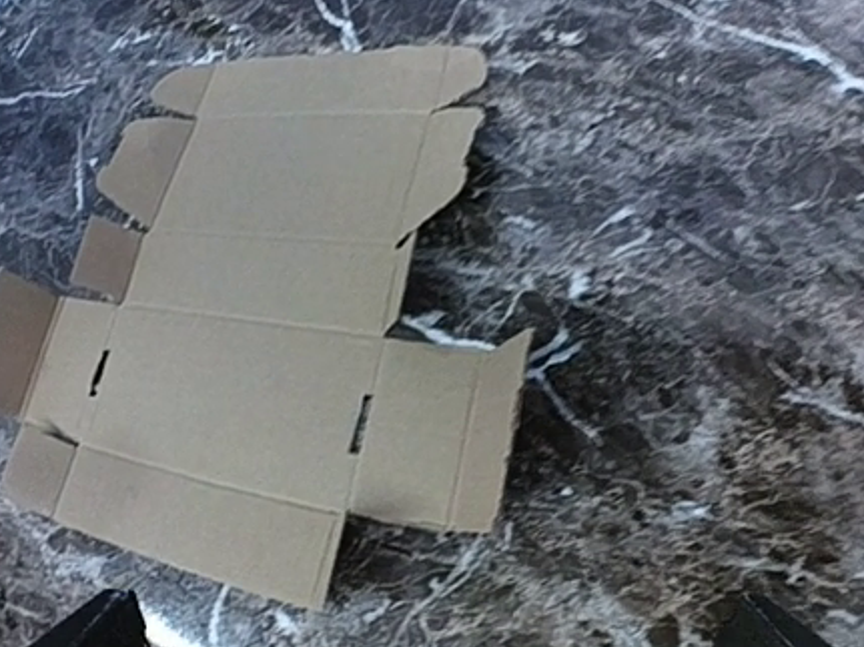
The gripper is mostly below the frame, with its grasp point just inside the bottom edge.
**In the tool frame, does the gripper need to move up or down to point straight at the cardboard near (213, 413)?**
down

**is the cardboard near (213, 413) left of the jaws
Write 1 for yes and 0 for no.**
1

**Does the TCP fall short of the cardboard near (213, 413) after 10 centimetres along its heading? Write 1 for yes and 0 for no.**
1

